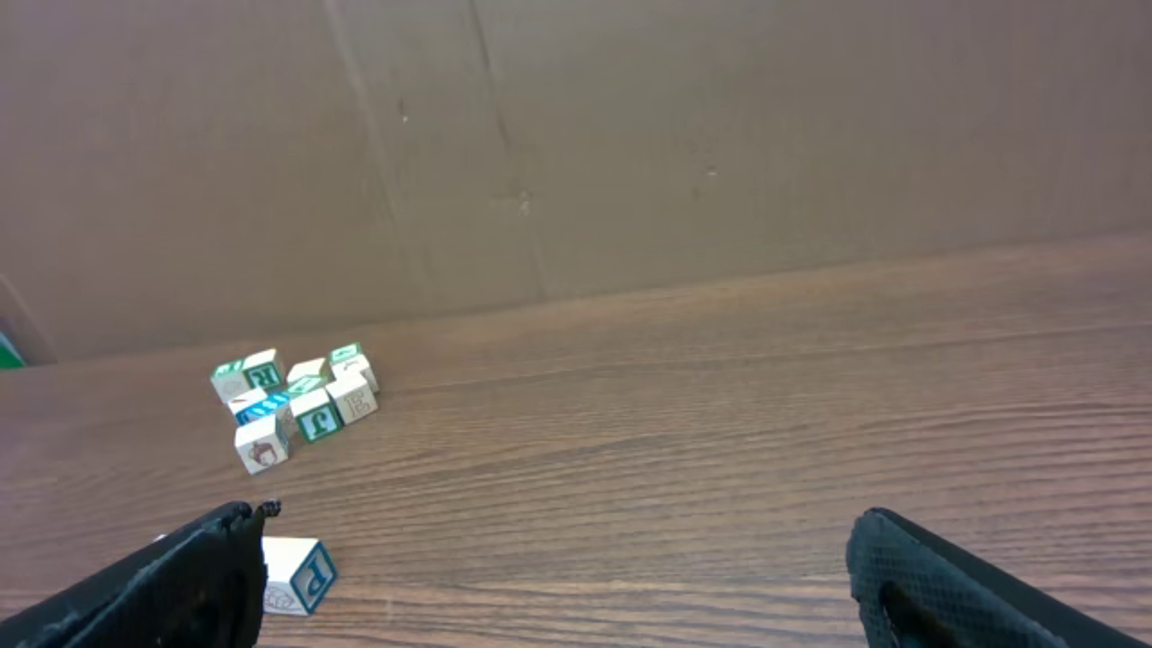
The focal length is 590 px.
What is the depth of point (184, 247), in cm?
72.6
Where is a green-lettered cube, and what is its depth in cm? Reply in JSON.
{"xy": [314, 407], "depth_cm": 48.1}
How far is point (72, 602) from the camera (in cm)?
6.3
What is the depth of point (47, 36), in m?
0.629
